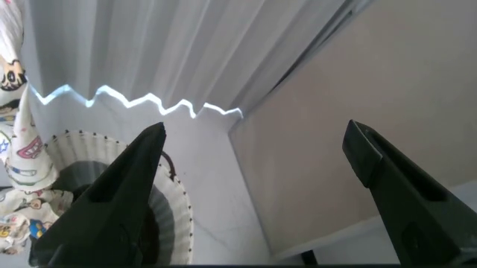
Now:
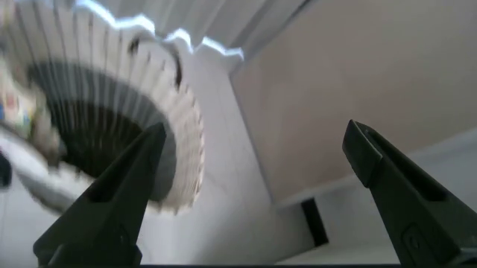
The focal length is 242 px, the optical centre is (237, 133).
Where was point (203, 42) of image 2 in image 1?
[205, 106]
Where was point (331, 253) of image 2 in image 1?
out of view
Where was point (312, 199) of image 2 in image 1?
[311, 251]
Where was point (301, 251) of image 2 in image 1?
out of view
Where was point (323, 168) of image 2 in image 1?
[313, 224]
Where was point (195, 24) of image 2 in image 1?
[196, 93]
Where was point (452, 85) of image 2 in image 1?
[410, 154]
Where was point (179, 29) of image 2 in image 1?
[183, 99]
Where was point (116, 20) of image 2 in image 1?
[129, 101]
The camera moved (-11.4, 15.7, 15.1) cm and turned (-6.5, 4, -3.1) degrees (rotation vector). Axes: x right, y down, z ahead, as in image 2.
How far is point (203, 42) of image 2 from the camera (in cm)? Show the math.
In image 1: (205, 106)
Lens distortion: small
With the camera's turn undone = (205, 106) rotated by (6.5, -4, 3.1) degrees = (189, 75)
Shift in y = 75 - 42 = 33 px
Pixels from centre = 75 - 133 = -58 px
Depth = (focal length · move down - pixels from centre · move ahead) / shift = (242 · 15.7 - (-58) · 15.1) / 33 = (3799.4 - (-875.8)) / 33 = 4675.2 / 33 = 141.7 cm
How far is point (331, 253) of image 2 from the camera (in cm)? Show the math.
In image 1: out of view, so can't triangulate
Depth by eye ≈ 102.3 cm
